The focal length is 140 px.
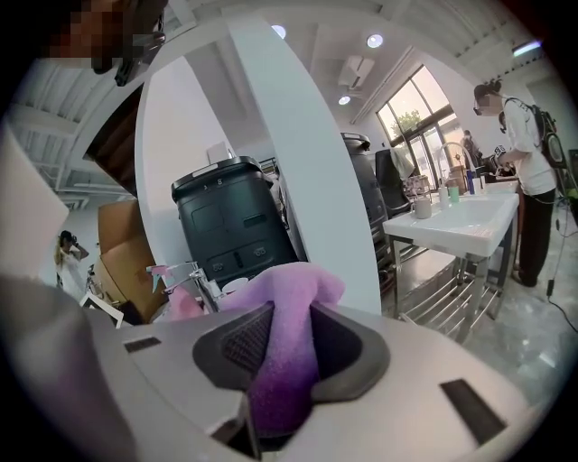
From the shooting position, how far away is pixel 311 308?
10.3cm

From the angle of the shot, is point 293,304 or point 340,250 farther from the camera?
point 340,250

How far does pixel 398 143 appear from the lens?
144.08 inches

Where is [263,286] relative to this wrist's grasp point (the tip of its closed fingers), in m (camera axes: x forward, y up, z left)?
(0.007, 0.008, 0.017)

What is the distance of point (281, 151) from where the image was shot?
34.3 centimetres

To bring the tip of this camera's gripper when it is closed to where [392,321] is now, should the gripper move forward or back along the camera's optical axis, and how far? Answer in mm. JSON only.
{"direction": "back", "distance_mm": 47}

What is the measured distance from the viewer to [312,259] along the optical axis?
1.268ft

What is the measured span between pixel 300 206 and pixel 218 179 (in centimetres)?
48.7

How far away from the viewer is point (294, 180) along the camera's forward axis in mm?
355

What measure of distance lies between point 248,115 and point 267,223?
514.0 cm

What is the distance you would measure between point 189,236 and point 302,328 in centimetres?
74.9

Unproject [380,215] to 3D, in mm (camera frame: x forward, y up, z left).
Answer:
(760, 123, -557)

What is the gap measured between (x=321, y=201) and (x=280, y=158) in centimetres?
16.5

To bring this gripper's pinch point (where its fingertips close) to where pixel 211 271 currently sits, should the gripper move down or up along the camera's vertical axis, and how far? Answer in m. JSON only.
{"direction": "down", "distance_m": 0.134}

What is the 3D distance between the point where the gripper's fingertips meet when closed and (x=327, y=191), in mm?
325

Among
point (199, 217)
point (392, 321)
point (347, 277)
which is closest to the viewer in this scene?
point (392, 321)

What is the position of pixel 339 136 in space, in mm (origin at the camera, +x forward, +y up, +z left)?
(340, 290, -141)

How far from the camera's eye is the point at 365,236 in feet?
1.252

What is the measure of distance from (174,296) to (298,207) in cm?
43.1

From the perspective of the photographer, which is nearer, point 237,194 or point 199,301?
point 199,301

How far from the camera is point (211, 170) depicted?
53.7 cm

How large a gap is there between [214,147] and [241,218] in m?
1.490

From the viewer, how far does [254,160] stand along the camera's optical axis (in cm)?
63.1

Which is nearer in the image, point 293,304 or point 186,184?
point 293,304

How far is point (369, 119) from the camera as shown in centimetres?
396.1

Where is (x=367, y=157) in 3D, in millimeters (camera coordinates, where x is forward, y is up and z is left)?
(759, 509, -497)

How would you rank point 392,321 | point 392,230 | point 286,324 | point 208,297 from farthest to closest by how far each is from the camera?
point 392,230 > point 208,297 > point 286,324 > point 392,321
